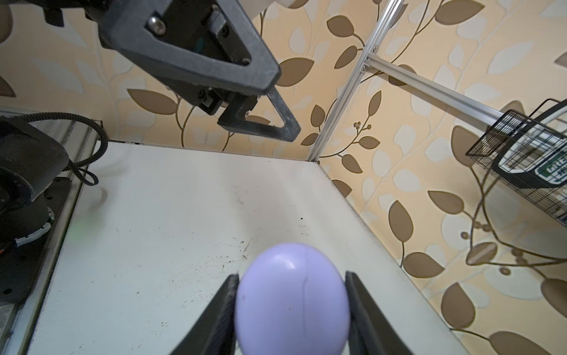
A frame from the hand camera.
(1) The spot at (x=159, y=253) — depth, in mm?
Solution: Depth: 339 millimeters.
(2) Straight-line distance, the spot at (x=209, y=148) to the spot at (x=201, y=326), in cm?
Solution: About 68.0 centimeters.
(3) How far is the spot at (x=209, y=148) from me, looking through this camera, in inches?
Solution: The spot at (x=209, y=148) sits about 27.0 inches away.
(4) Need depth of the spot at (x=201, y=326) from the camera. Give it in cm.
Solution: I'd estimate 6.7 centimeters.
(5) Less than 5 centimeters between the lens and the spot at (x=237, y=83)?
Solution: No
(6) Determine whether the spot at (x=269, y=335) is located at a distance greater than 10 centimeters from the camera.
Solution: No
